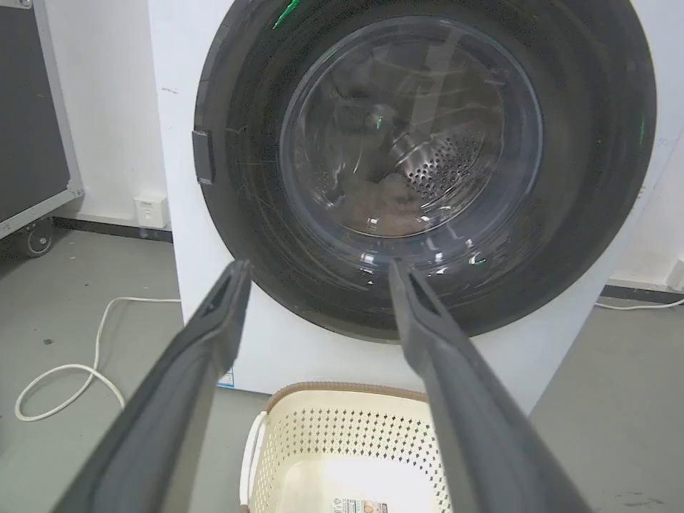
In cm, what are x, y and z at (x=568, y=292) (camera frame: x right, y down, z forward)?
(31.0, 4.9, 48.7)

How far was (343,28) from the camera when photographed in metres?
0.355

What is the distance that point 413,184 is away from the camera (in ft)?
1.553

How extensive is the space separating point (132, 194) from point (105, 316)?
45.0 centimetres

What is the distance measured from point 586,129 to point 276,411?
0.510 m

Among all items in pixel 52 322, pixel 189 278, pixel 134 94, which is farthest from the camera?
pixel 134 94

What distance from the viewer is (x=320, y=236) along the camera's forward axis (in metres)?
0.495

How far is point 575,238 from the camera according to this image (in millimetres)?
404

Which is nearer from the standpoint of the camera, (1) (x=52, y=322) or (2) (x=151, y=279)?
(1) (x=52, y=322)

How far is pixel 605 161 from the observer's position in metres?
0.364

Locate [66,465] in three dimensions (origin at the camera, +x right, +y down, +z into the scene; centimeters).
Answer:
(-43.5, 33.2, 51.6)

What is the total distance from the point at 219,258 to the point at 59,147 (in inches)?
33.68

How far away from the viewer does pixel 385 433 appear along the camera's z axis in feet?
1.846

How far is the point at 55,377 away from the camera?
650 mm

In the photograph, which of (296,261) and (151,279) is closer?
(296,261)

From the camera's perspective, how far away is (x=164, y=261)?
1038mm

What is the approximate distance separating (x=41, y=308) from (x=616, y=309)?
158.1 cm
